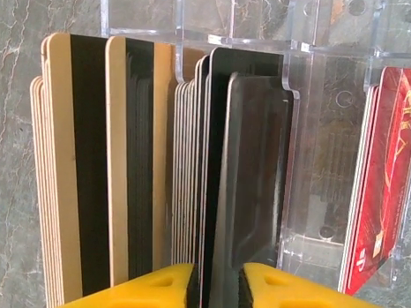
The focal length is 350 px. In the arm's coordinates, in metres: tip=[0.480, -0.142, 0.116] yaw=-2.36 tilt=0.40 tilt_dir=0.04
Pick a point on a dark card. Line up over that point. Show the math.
Dark card: pixel (244, 202)
Going straight down, the gripper lands at: (218, 276)
Error right in the picture ≈ 0.006 m
Error up in the picture ≈ 0.018 m
Picture right, in the arm's axes = (cos(yaw), sin(yaw)) = (cos(-2.36), sin(-2.36)) = (-0.710, -0.704)
Picture up, in the arm's axes = (-sin(yaw), cos(yaw)) = (0.704, -0.710)
Move = error right * picture right + error up * picture up = 0.006 * (-0.710, -0.704) + 0.018 * (0.704, -0.710) = (0.008, -0.017) m
Goal = tip + move = (0.480, -0.142) + (0.008, -0.017) = (0.488, -0.159) m
Length of the move = sqrt(0.008^2 + (-0.017)^2) = 0.019 m
Lined up already (within 0.02 m)? 0.019 < 0.02, so yes
